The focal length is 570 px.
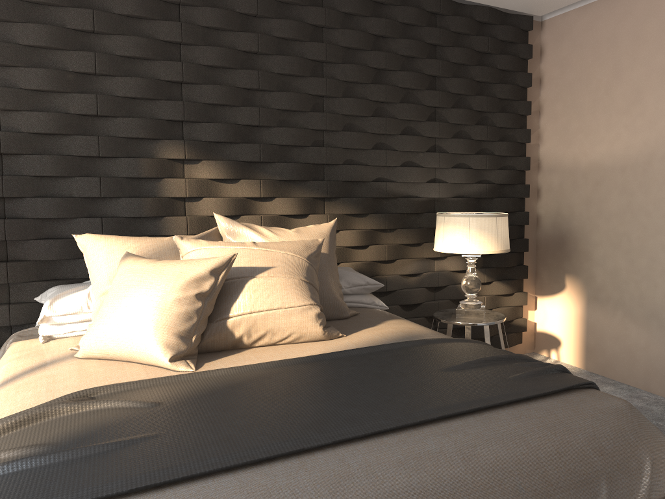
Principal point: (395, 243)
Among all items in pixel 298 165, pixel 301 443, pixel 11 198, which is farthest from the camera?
pixel 298 165

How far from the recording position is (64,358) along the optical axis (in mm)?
2102

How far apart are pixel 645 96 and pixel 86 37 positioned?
122 inches

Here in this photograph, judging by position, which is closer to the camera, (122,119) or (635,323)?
(122,119)

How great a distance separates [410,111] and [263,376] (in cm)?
228

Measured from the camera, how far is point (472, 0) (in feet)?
12.4

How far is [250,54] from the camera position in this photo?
315 cm

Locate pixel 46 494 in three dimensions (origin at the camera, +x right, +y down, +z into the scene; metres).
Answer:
(-0.71, 0.51, 1.15)

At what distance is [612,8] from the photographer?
3672 millimetres

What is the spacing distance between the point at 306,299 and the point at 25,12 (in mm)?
1889

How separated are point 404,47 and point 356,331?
1.97m

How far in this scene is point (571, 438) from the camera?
1575 millimetres

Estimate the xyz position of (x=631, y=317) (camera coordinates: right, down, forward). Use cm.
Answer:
(150, 47, 363)

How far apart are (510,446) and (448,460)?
0.64 ft

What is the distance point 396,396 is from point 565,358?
281cm

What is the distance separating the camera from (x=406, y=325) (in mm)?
2639

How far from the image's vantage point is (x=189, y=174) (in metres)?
3.04

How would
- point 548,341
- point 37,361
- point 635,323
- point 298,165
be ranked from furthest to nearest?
point 548,341 > point 635,323 > point 298,165 > point 37,361

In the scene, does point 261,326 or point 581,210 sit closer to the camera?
point 261,326

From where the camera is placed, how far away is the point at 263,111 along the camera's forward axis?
3.18 m

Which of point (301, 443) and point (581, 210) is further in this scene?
point (581, 210)

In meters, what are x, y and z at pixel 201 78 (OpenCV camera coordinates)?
(-1.02, -0.87, 3.02)

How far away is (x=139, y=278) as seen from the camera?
2057 mm
